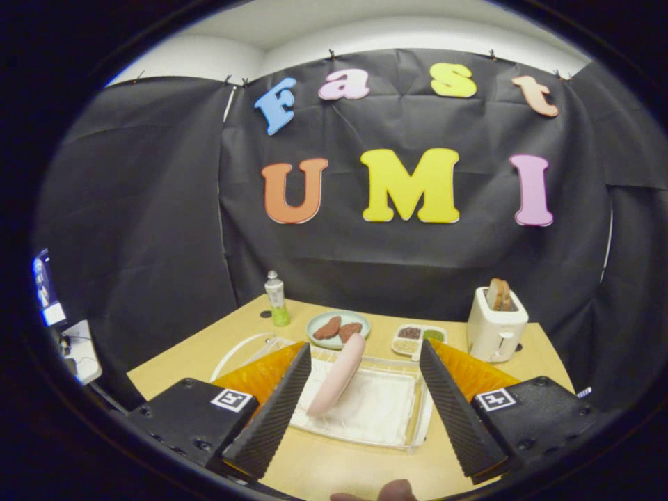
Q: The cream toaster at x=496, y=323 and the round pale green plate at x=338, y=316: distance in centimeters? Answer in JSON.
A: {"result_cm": 50.5}
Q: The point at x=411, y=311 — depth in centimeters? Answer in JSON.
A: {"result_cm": 80.8}
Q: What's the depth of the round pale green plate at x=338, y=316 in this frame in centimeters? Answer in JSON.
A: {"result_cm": 74.2}
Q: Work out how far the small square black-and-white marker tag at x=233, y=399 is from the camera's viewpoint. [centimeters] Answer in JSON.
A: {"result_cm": 6.4}
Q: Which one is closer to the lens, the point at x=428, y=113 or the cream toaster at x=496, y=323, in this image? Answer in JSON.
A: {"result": "cream toaster at x=496, y=323"}
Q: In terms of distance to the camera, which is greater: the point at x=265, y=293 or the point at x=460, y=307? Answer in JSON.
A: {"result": "point at x=265, y=293"}
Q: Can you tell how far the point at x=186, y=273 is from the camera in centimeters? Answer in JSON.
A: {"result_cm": 86.9}
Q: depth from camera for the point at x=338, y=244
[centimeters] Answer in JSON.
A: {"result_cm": 85.8}
